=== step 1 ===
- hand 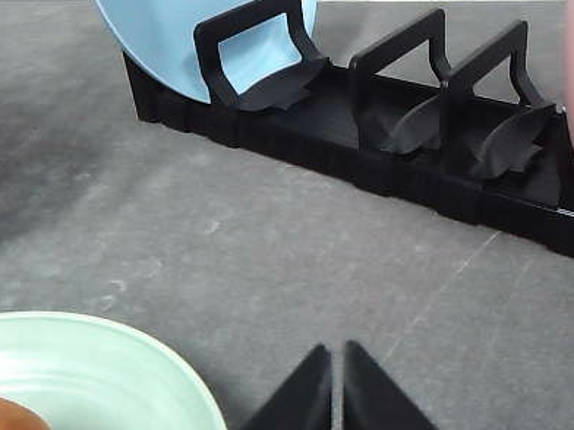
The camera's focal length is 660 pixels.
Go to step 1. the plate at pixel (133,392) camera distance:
266mm
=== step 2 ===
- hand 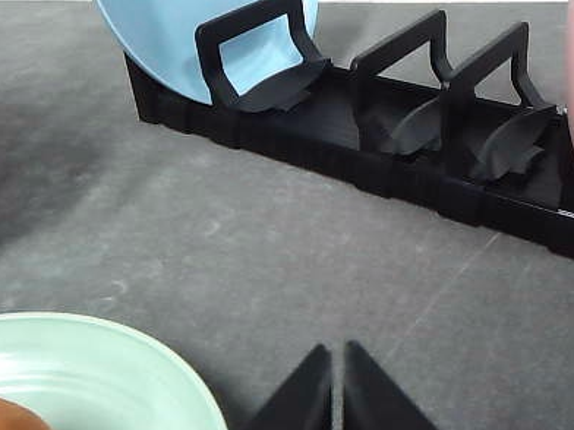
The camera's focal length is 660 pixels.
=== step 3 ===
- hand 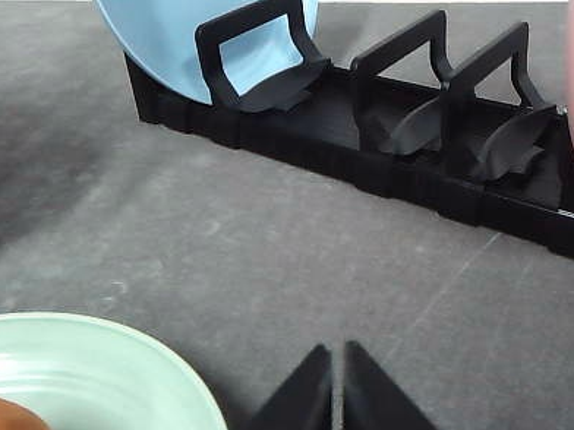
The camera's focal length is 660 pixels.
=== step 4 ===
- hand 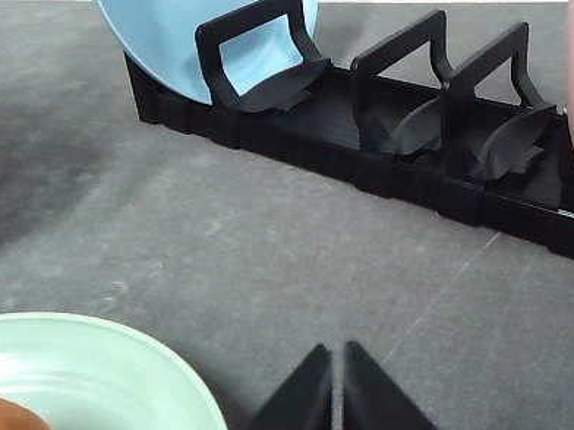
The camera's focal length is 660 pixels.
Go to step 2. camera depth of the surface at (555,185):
376mm
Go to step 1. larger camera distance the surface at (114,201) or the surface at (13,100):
the surface at (13,100)
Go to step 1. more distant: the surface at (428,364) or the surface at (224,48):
the surface at (224,48)
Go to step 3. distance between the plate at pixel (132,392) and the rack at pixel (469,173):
206mm
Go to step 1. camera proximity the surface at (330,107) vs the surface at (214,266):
the surface at (214,266)
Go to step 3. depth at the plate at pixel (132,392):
266mm
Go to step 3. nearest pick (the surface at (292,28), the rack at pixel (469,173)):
the rack at pixel (469,173)
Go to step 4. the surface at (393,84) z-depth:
474mm
